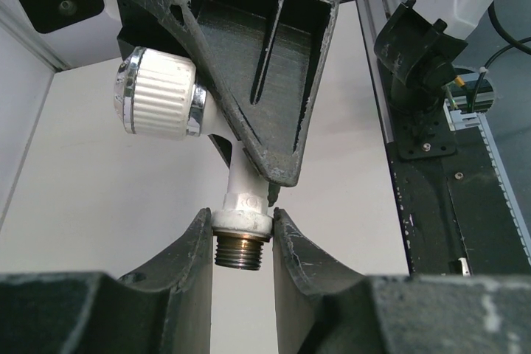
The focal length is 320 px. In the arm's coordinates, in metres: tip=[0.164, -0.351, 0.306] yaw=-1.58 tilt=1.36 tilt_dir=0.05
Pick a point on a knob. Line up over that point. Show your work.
Knob: pixel (158, 91)
Where the gripper would land: (245, 215)
Error right in the picture ≈ -0.019 m
Error up in the picture ≈ 0.036 m
Picture right, in the arm's axes = (cos(yaw), sin(yaw)) = (cos(-1.58), sin(-1.58)) = (-0.009, -1.000)
Picture up, in the arm's axes = (-sin(yaw), cos(yaw)) = (1.000, -0.009)
Move = error right × picture right + error up × picture up = -0.019 × (-0.009, -1.000) + 0.036 × (1.000, -0.009) = (0.036, 0.019) m
Target = tip + move = (0.164, -0.351) + (0.036, 0.019) = (0.200, -0.332) m
Distance to move = √(0.036² + 0.019²) = 0.041 m
Already lined up (within 0.02 m)? 0.041 ≥ 0.02, so no
